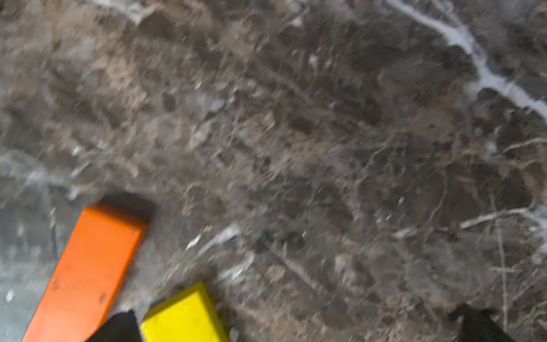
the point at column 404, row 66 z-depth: 0.204 m.
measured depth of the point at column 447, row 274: 0.214 m.
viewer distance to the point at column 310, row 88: 0.201 m.
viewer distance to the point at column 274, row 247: 0.205 m.
